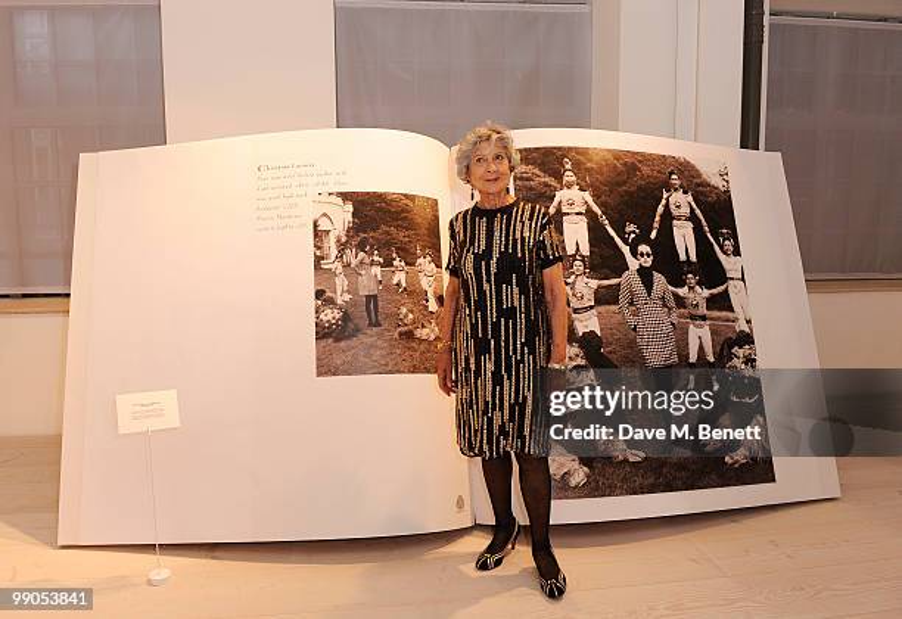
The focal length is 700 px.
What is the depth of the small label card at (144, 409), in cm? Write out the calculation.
Edge pixels: (116, 415), (179, 408)
Physical size ~ 20.7 cm
Apparent size = sqrt((179 - 116)**2 + (415 - 408)**2) = 63 px
Depth = focal length * physical size / apparent size = 700 * 20.7 / 63 = 230.0 cm
